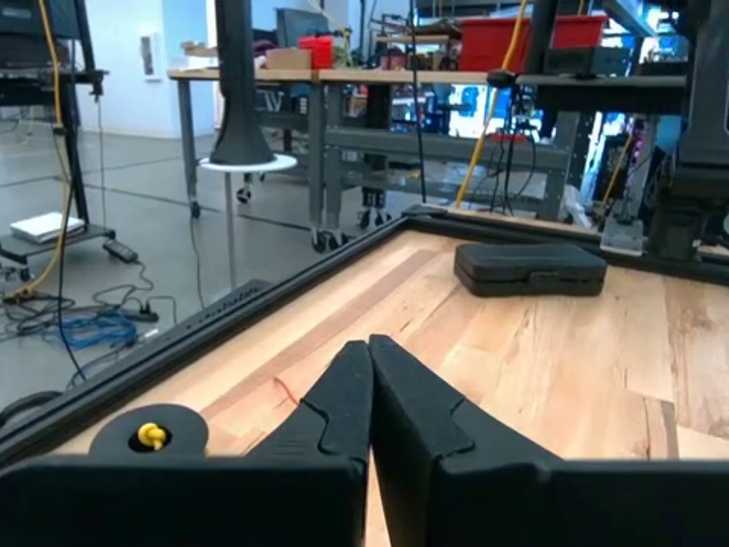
Looking at this photo, what's the depth of the black case @ (529, 266)? (Unit: feet) Digits only. Answer: 1.9
Can you tell how far pixel (85, 366) is from the camera? (Unit: feet) Digits only. Answer: 5.4
Based on this photo, what's the distance between the black case @ (529, 266) and pixel (582, 328)? (Unit: feet) Digits only. Answer: 0.3
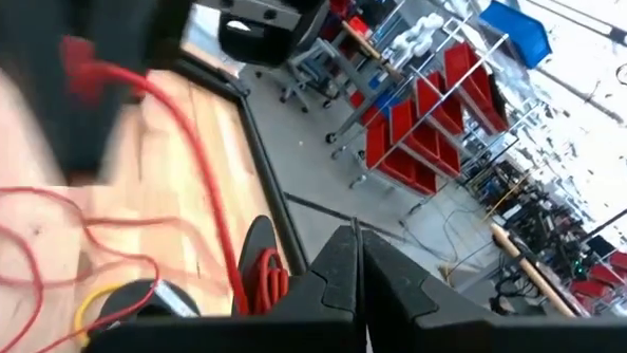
Looking at this photo, what's the depth of pixel (410, 7)? (Unit: feet) Digits only. Answer: 14.5
Can you tell how far pixel (344, 215) is from the camera? (Unit: feet) Digits only. Answer: 8.5
Based on this photo, what's the distance between pixel (601, 296) and pixel (440, 211)? (Unit: feet) Digits only. Answer: 6.6
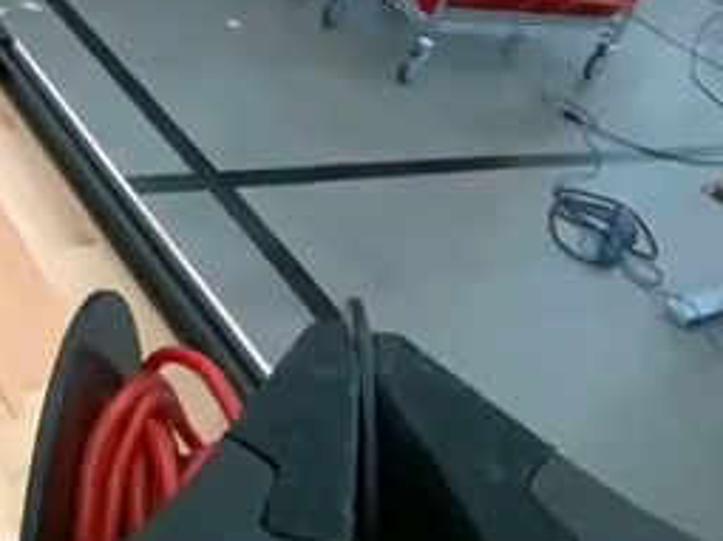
Looking at this photo, what's the depth of pixel (568, 281)? (Unit: feet) Digits only. Answer: 7.8
Can you tell how far pixel (511, 395) is from the camera? (Unit: feet) Digits only. Answer: 6.2
Based on this photo, what's the distance between pixel (568, 281) and pixel (384, 406)? (Unit: feet) Digits only. Answer: 7.6
